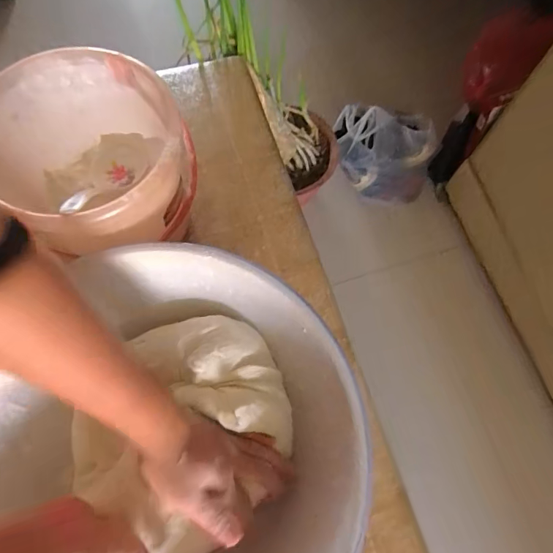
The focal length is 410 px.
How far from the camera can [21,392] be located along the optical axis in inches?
16.97

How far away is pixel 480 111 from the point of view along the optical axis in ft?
3.083

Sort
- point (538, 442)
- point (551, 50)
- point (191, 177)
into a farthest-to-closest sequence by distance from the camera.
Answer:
point (538, 442) → point (551, 50) → point (191, 177)

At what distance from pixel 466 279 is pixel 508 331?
186 millimetres

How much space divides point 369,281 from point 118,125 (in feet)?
2.498

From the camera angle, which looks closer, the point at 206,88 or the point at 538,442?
the point at 206,88

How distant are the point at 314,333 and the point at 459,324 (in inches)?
32.66

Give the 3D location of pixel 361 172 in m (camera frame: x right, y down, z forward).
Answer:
(0.225, -0.273, 1.075)

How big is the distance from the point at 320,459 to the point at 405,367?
0.777 m

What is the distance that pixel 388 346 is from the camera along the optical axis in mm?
1125

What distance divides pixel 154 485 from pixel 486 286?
1.068 metres

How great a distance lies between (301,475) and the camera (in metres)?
0.414

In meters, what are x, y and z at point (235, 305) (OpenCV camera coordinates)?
(-0.047, 0.033, 0.465)

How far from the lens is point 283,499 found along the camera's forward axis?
0.420 metres

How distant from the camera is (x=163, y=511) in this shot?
0.353 m

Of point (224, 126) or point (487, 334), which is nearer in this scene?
point (224, 126)

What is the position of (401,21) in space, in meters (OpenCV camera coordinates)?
(0.536, -1.095, 1.750)

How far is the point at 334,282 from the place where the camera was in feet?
3.582

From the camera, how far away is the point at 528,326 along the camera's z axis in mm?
1082

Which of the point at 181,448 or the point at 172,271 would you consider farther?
the point at 172,271

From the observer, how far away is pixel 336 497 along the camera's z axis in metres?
0.369

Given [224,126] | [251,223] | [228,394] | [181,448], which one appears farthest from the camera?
[224,126]
